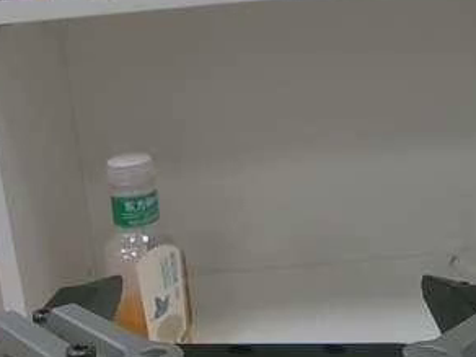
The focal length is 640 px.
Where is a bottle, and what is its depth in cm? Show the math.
Pixel: (137, 253)
Edge pixels: (104, 256), (168, 243)
Span in pixels = √((168 - 104)² + (256 - 243)²) = 65 px
Physical span ≈ 5.8 cm
Depth = focal length · physical span / span in pixels = 640 · 5.8 / 65 = 57.1 cm
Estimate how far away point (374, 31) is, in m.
0.726
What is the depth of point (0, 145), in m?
0.521
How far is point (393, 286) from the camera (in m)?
0.720
